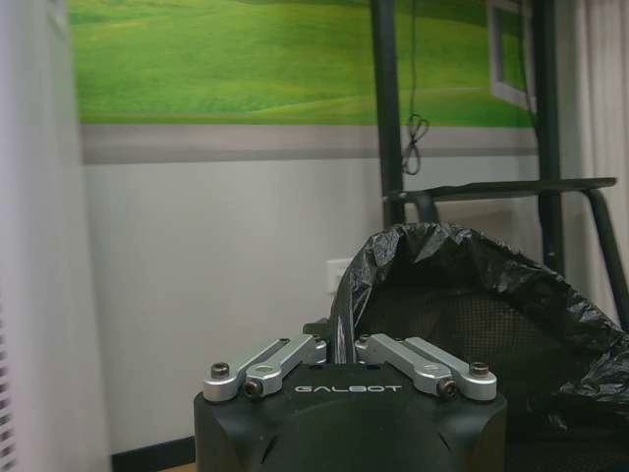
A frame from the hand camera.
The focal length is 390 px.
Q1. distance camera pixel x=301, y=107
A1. 0.949 meters, roughly.

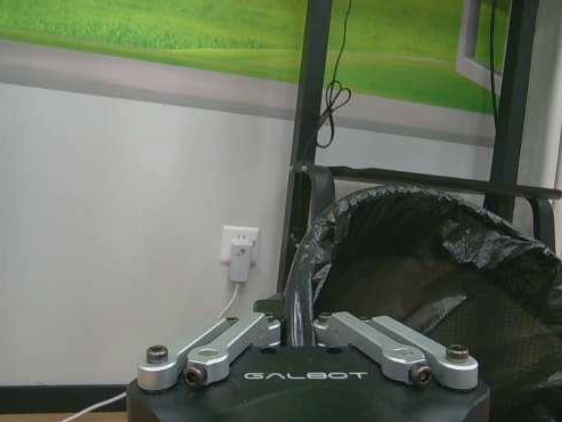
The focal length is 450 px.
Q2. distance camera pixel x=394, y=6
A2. 1.081 meters, roughly.

